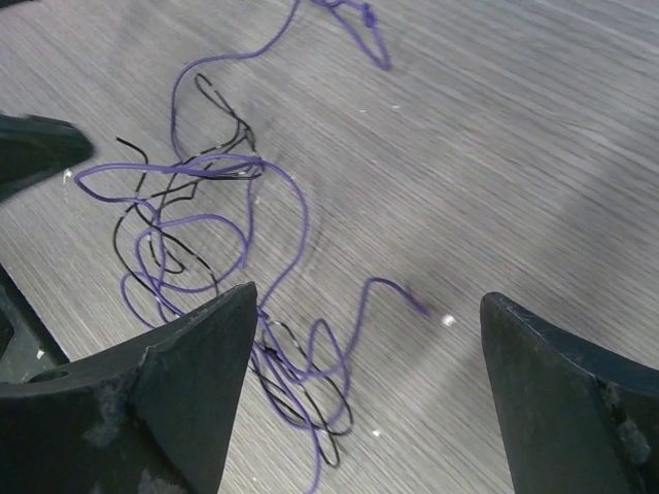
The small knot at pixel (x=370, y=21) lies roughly 13.4 centimeters from the fingertips.
